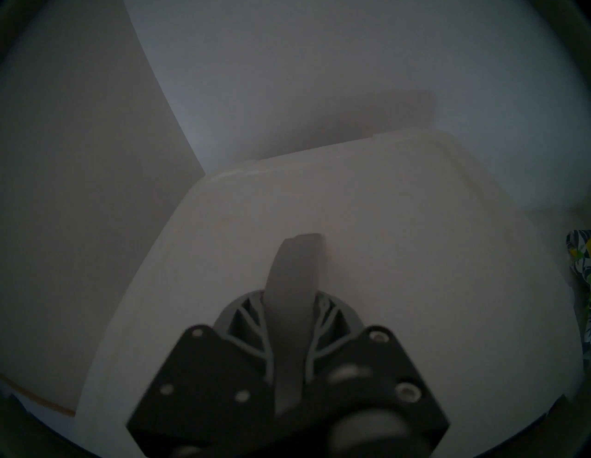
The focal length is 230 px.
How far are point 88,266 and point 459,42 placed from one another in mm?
612

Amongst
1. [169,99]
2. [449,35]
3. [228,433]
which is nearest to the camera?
[228,433]

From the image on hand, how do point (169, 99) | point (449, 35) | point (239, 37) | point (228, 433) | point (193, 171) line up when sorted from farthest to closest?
point (193, 171), point (169, 99), point (239, 37), point (449, 35), point (228, 433)

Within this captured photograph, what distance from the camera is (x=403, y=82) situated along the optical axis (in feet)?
1.029

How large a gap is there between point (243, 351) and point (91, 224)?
337 millimetres

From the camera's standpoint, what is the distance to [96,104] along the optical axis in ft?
0.877

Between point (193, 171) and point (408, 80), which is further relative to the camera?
point (193, 171)

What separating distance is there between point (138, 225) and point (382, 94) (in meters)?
0.453

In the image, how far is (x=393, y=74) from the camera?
0.309 m

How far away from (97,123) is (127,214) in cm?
14.4

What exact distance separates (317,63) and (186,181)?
0.334m

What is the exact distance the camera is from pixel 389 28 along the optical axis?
262 mm

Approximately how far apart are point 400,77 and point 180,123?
0.411 m

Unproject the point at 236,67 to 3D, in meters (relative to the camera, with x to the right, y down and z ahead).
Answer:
(-0.091, -0.259, 0.340)

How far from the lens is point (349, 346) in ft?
0.235

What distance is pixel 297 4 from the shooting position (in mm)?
260

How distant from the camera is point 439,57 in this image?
0.272m

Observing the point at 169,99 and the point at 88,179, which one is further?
the point at 169,99

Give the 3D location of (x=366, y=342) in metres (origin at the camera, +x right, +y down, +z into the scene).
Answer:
(0.025, 0.040, 0.073)

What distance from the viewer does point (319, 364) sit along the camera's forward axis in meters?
0.070

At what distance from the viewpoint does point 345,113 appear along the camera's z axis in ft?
1.207

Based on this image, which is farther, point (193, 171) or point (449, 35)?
point (193, 171)

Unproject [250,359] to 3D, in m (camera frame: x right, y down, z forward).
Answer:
(-0.014, 0.044, 0.071)
